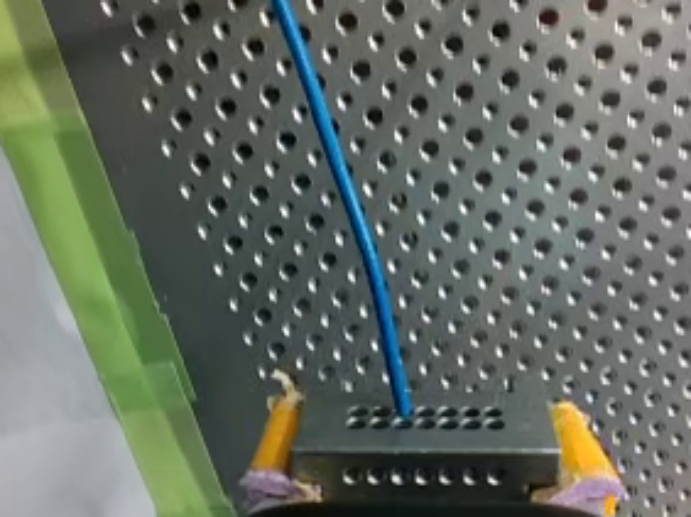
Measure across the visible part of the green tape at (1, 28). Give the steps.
Physical size ≈ 3.9 cm
Edges: (60, 280), (135, 250)
Apparent size = √((135 − 60)² + (280 − 250)²) = 81 px
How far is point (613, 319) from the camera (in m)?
0.352
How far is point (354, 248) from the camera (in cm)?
33.3
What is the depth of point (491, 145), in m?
0.315
